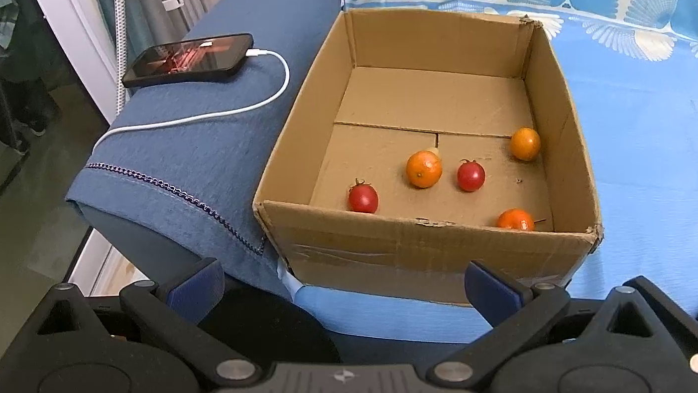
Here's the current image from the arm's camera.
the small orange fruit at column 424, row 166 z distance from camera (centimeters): 39
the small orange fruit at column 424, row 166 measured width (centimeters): 4
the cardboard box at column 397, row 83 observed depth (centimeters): 53
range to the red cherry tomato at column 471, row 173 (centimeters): 38
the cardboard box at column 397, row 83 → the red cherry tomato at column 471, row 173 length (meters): 0.21
